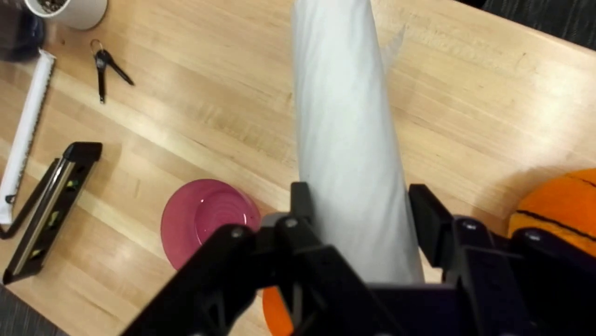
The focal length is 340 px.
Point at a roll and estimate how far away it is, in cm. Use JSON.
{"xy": [350, 169], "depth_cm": 14.9}
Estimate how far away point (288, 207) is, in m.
0.41
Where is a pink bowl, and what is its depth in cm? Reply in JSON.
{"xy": [206, 206], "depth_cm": 41.6}
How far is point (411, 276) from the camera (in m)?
0.14
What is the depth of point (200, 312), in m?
0.08
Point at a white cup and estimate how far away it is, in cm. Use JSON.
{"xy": [79, 14], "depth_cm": 42.4}
